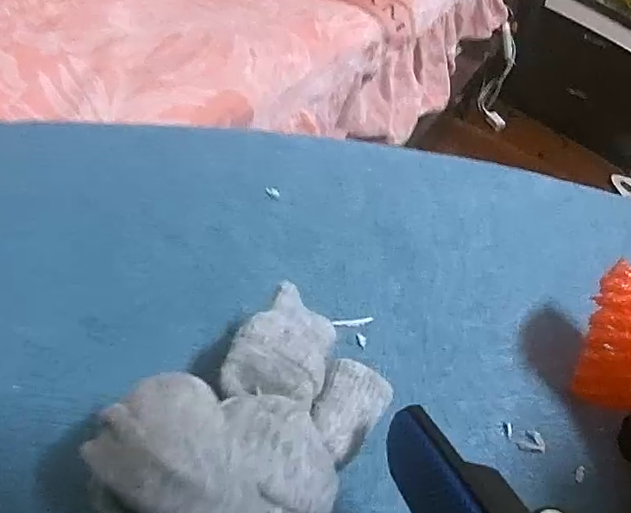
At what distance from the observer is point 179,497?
87 millimetres

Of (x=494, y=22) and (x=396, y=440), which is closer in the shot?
(x=396, y=440)

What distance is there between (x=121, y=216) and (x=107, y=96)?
0.692ft

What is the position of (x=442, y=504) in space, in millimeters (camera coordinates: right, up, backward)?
(26, -45, -89)

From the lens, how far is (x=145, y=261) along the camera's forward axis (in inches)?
7.06

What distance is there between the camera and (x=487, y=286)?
210 millimetres

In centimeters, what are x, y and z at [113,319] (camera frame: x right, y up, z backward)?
(-6.4, -2.0, -15.9)

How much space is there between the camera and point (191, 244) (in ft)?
0.625

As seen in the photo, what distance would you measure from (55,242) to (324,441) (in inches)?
4.93

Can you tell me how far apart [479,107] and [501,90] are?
17.7 centimetres

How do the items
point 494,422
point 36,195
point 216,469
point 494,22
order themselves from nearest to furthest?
1. point 216,469
2. point 494,422
3. point 36,195
4. point 494,22

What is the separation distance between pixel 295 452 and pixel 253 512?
1.6 centimetres

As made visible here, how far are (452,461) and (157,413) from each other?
56mm

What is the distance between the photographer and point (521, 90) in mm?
1621

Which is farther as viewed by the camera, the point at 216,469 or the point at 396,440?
the point at 396,440

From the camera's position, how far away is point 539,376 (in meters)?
0.182

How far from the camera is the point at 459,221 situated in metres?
0.236

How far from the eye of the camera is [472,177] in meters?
0.267

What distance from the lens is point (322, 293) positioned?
0.187 m

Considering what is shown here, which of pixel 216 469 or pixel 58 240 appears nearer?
pixel 216 469

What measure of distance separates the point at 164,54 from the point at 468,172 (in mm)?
291

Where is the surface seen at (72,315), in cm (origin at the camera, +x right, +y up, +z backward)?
(-7.7, -1.9, -15.6)

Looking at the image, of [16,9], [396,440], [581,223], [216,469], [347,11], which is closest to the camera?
[216,469]
